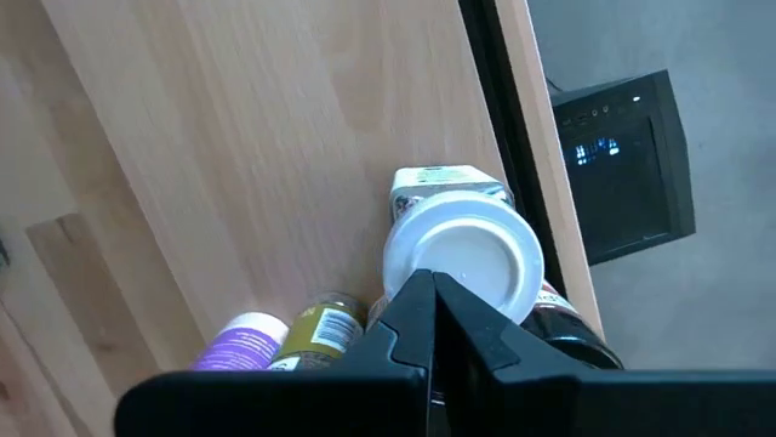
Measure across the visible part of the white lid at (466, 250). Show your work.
Physical span ≈ 4.3 cm
Endpoints: (389, 236), (542, 265)
Apparent span = √((542 - 389)² + (265 - 236)²) = 156 px
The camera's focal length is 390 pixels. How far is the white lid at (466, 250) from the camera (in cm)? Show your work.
Distance = focal length · physical span / apparent span = 390 · 4.3 / 156 = 10.8 cm
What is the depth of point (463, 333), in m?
0.07
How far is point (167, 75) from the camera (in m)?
0.20
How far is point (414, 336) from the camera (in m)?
0.07
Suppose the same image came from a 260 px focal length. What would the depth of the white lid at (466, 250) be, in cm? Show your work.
Distance = focal length · physical span / apparent span = 260 · 4.3 / 156 = 7.2 cm
